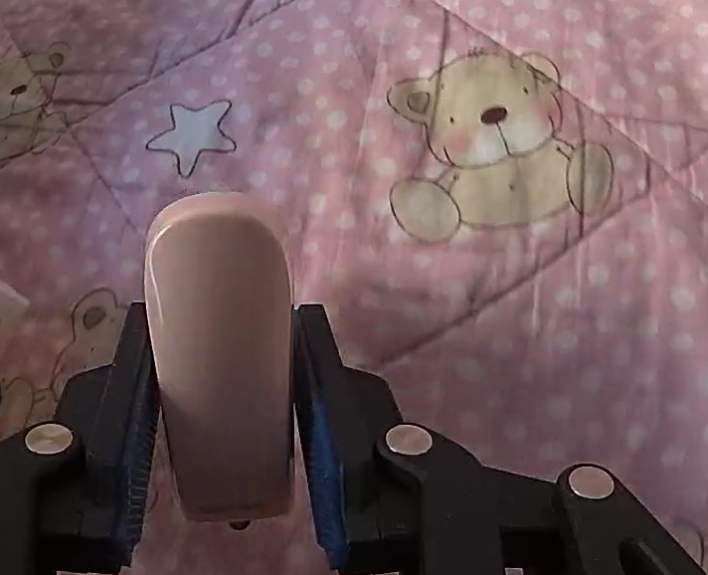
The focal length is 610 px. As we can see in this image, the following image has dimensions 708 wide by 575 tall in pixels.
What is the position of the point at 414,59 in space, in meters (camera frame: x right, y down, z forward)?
(0.020, -0.067, 0.175)

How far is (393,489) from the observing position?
8.3 centimetres

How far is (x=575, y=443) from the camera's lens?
132 millimetres

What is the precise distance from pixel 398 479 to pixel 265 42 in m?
0.15

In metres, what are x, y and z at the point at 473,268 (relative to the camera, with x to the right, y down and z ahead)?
(0.030, -0.004, 0.151)

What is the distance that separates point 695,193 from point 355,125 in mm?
98

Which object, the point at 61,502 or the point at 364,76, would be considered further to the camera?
the point at 364,76

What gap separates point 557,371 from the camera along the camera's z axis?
0.14 m

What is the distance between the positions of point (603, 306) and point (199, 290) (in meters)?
0.10

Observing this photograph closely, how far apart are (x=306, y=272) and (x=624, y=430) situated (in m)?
0.09

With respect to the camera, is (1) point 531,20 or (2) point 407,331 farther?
(1) point 531,20

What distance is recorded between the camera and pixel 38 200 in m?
0.18

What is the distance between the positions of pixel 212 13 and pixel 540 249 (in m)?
0.14

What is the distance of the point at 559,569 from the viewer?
75mm

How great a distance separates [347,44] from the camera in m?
0.18

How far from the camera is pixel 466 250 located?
0.15 m

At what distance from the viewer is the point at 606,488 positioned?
7.8 centimetres

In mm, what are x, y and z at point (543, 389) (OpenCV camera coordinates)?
(44, 25, 138)

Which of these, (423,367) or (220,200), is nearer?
(220,200)

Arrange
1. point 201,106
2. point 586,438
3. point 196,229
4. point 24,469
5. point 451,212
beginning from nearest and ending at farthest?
point 24,469
point 196,229
point 586,438
point 451,212
point 201,106

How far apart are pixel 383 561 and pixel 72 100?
7.41 inches

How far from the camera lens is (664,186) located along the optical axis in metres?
0.15

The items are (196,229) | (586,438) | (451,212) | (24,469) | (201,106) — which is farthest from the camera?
(201,106)
